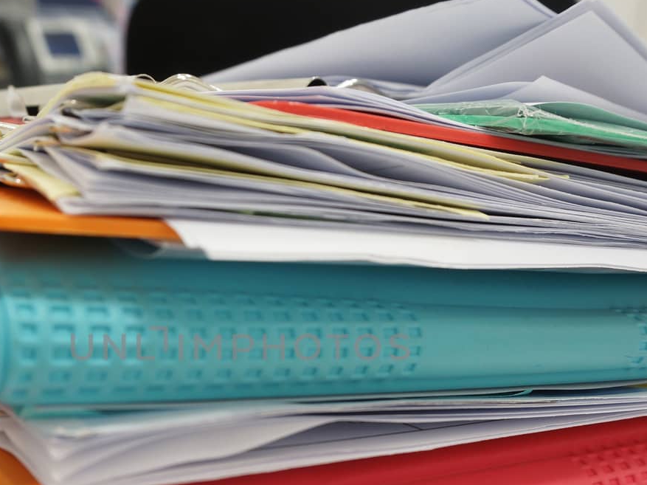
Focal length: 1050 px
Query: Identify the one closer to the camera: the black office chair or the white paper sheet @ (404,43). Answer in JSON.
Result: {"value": "white paper sheet"}
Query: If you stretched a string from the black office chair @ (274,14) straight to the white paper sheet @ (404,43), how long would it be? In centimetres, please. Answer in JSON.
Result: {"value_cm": 65}
